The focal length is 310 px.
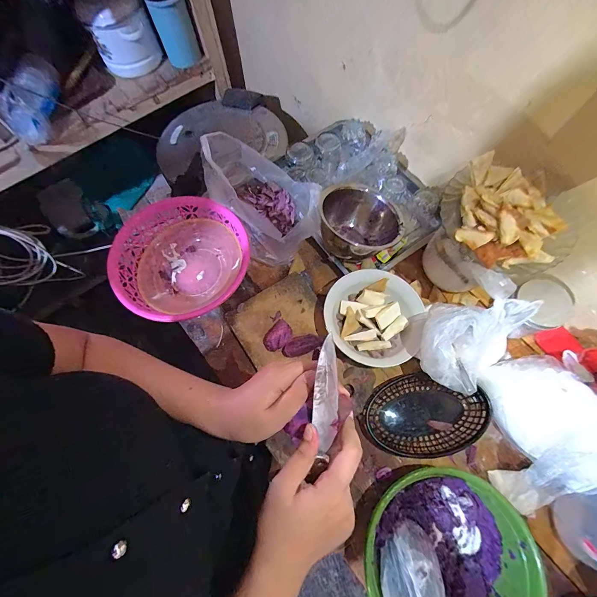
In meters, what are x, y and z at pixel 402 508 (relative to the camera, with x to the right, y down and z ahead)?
(0.165, 0.333, 0.485)

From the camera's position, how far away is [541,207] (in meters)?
0.449

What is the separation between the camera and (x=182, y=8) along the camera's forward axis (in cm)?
91.1

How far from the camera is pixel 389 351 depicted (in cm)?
57.4

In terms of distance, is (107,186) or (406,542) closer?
(406,542)

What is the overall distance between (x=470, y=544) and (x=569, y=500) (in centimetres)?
16.8

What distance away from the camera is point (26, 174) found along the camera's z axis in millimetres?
823

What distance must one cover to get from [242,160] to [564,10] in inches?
20.96

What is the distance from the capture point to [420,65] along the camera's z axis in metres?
0.549

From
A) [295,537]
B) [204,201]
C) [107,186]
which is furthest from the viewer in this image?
[107,186]

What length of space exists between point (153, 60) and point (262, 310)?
0.859 m

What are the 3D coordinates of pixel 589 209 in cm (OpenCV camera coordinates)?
(42.2, -12.9, 44.3)

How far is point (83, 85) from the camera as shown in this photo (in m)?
0.927

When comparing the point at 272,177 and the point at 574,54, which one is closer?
the point at 574,54

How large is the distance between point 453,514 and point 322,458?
35.0 centimetres

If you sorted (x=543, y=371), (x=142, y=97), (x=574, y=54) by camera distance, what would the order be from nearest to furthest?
(x=574, y=54), (x=543, y=371), (x=142, y=97)

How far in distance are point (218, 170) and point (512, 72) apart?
1.648ft

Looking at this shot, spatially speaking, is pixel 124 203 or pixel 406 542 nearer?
pixel 406 542

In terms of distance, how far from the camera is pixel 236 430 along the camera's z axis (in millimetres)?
304

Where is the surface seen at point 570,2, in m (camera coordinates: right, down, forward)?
(0.326, -0.354, 0.366)

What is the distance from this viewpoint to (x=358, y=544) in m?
0.484

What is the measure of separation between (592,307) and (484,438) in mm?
302

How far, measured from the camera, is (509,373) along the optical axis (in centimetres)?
52.0
